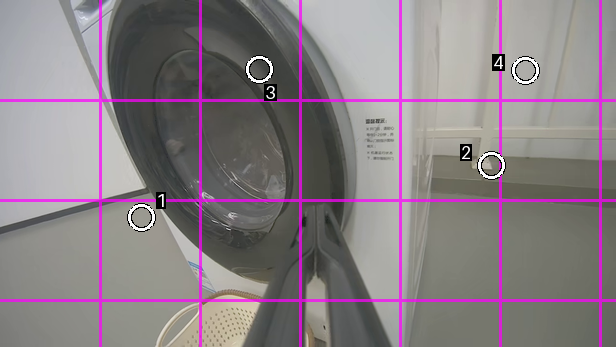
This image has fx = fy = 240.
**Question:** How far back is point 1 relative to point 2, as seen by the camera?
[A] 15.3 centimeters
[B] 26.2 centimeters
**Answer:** [B]

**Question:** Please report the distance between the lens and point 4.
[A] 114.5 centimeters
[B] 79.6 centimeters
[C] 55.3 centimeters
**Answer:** [B]

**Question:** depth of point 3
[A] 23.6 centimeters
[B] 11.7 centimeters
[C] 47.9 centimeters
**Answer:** [A]

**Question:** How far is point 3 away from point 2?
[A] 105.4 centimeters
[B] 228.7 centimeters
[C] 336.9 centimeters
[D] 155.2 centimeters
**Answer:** [A]

